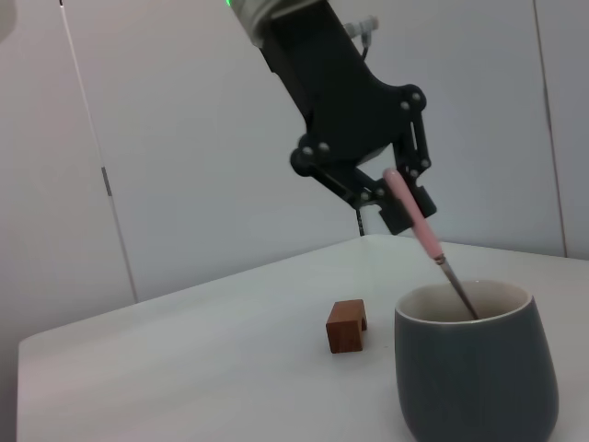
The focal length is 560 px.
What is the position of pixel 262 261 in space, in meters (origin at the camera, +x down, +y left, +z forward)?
(0.068, 0.066, 0.957)

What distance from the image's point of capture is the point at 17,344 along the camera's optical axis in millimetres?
819

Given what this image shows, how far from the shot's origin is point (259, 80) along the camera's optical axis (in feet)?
3.05

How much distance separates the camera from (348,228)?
101.0cm

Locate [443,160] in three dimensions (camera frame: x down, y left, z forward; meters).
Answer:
(-0.090, -0.208, 0.816)

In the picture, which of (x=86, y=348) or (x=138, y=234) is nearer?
(x=86, y=348)

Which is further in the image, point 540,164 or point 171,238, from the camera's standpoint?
point 171,238

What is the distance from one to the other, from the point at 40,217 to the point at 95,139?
0.14m

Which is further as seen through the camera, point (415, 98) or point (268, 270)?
point (268, 270)

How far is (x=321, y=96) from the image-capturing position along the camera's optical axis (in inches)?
13.59

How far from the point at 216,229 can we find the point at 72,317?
25.5cm

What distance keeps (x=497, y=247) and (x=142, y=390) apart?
504 millimetres

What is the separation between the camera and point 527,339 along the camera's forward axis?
1.006ft

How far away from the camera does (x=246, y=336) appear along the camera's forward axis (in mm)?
611

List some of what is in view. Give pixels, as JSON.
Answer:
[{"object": "pink spoon", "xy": [419, 224]}]

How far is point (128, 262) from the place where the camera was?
87.9 cm

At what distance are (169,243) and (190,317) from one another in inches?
8.14

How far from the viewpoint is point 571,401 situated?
14.52 inches
